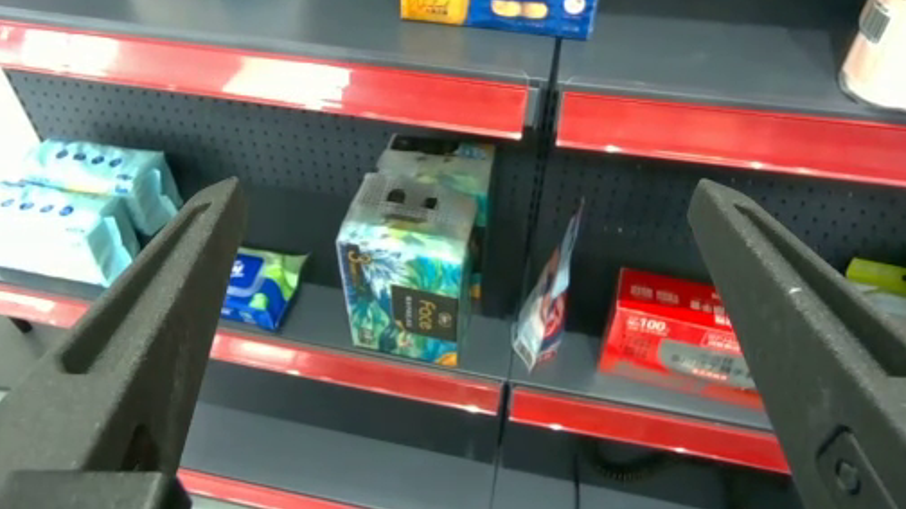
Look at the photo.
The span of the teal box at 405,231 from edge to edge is 13.7 centimeters.
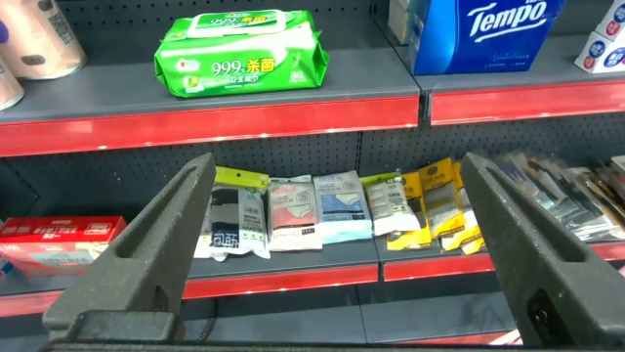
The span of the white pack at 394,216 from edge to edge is 9.2 centimeters.
